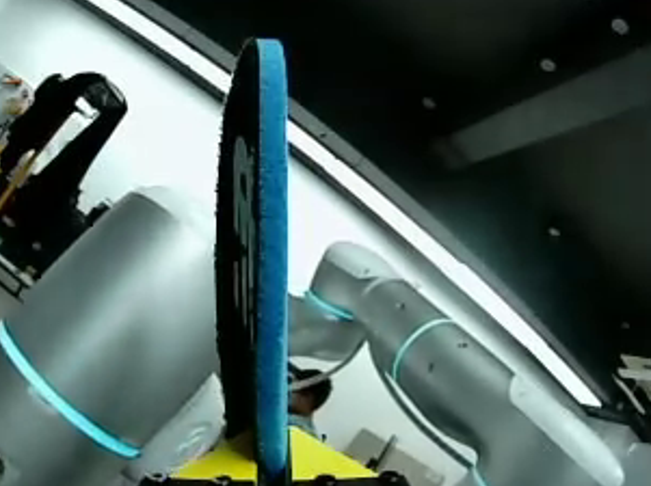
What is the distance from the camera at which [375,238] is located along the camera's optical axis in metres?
3.572

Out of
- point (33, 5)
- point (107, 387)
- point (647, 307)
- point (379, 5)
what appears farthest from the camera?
point (647, 307)

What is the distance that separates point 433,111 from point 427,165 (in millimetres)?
409

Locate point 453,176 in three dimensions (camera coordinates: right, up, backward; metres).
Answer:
(0.986, 0.514, -3.404)

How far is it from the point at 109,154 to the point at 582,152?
313.7cm

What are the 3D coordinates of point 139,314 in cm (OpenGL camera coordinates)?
(-7.8, -3.0, -17.9)

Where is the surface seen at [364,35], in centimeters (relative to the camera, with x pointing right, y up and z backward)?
(28.6, 139.6, -285.7)

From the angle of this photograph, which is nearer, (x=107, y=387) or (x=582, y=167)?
(x=107, y=387)

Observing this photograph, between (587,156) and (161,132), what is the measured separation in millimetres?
2885

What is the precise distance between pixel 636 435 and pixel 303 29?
485.2 centimetres

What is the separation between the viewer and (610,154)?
93.28 inches

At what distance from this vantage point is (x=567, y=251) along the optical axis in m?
3.442

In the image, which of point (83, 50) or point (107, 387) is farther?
point (83, 50)

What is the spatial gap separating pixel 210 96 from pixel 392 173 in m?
1.460

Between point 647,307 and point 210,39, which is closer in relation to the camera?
point 210,39

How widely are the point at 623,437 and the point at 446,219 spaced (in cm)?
315.0

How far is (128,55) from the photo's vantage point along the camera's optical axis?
301.6 cm

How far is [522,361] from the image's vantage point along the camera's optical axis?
3.913 metres

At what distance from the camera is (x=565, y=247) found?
3415 mm

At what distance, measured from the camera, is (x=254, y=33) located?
293.8 centimetres

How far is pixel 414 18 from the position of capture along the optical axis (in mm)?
2477

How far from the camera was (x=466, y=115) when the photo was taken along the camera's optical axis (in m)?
2.809

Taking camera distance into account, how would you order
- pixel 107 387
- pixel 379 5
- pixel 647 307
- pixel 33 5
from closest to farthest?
pixel 107 387 < pixel 379 5 < pixel 33 5 < pixel 647 307
